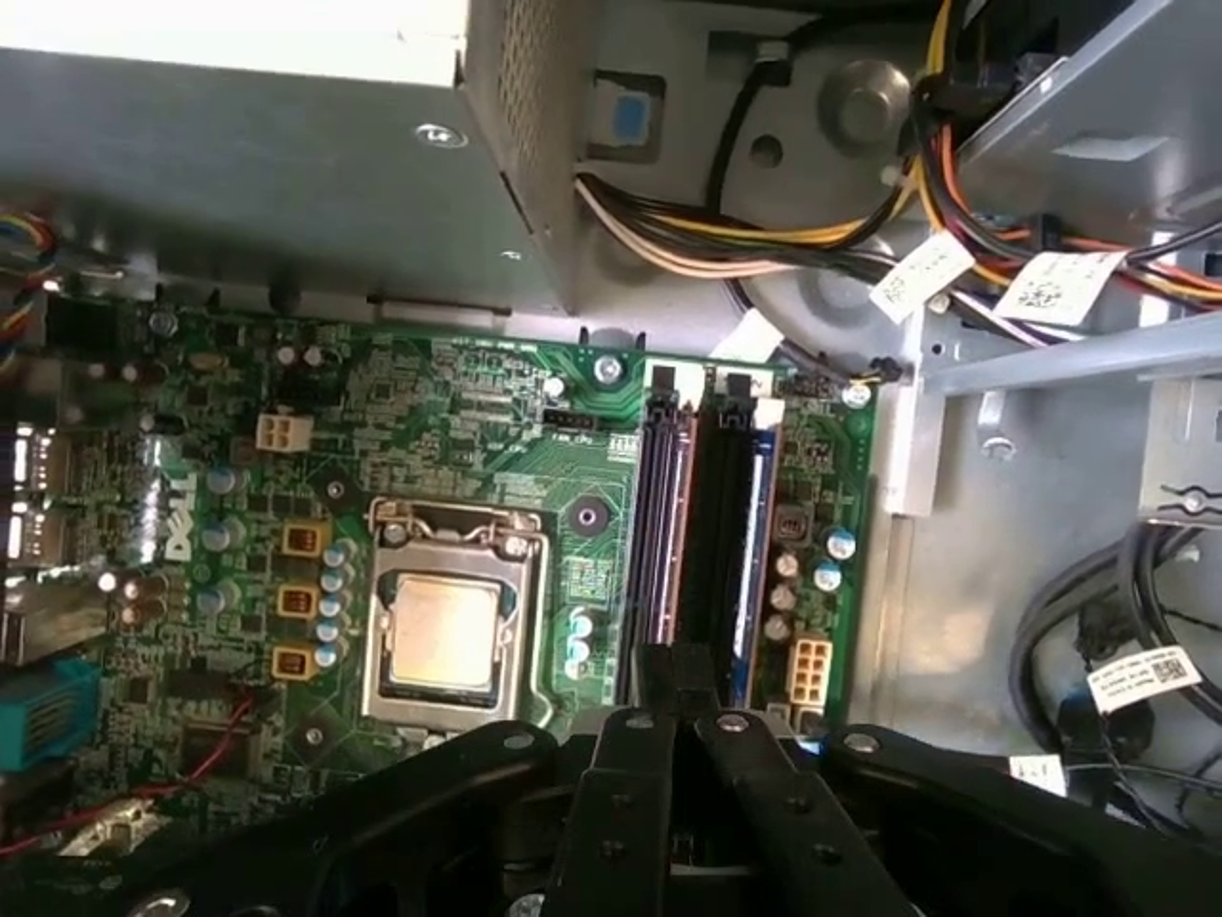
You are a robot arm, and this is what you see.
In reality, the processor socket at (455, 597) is 4.8 cm wide.
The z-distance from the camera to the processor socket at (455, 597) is 22.0 cm.
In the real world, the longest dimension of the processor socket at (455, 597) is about 6.8 cm.
